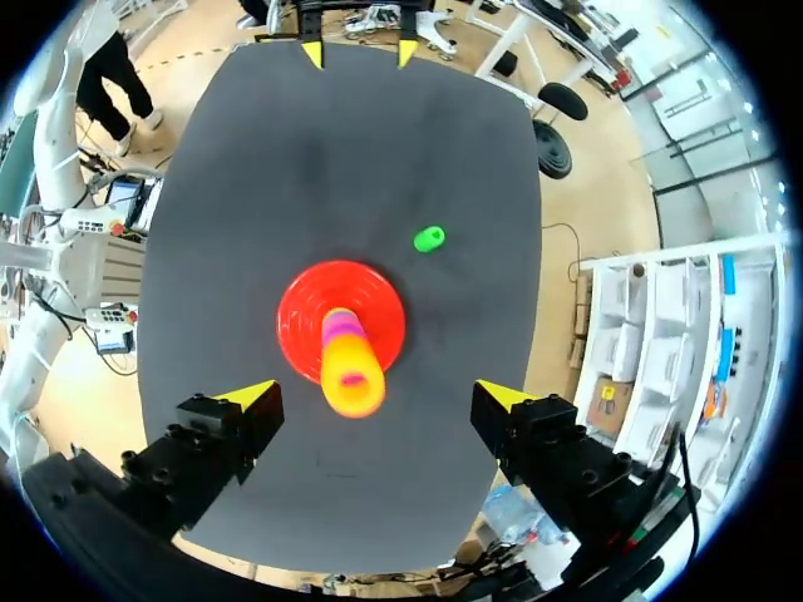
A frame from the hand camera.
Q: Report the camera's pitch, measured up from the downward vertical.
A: 13°
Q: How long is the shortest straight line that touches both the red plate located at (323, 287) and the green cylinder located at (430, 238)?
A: 7 centimeters
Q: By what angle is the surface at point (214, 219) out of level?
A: 0°
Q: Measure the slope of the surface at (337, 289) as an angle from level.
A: 3°
